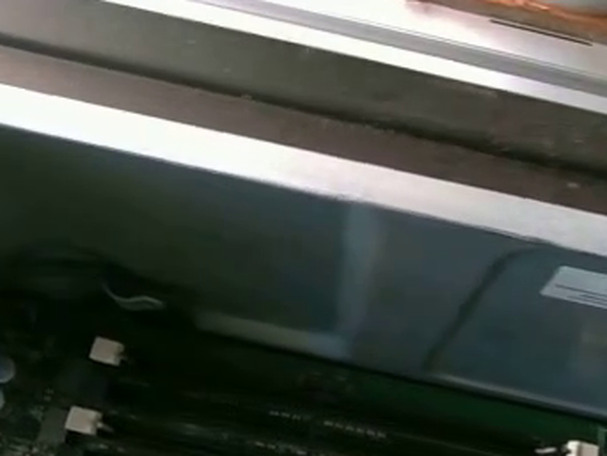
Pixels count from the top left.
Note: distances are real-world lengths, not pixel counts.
Tell me how far it is between the spot at x=71, y=410 and the spot at x=433, y=203. -> 15.2 centimetres
distance camera the spot at x=433, y=203 -> 8.2 centimetres
how far between the spot at x=252, y=235 and the spot at x=100, y=43 -> 6.6 centimetres
Check which of the spot at x=260, y=306 and the spot at x=252, y=235 is farther from the camera. -> the spot at x=260, y=306
is the spot at x=545, y=141 closer than 15 centimetres to the camera -> yes
Looking at this photo, what's the depth of the spot at x=460, y=325? -> 15.9 centimetres
Tell me if the spot at x=71, y=410 is farther away than the spot at x=100, y=43. -> yes
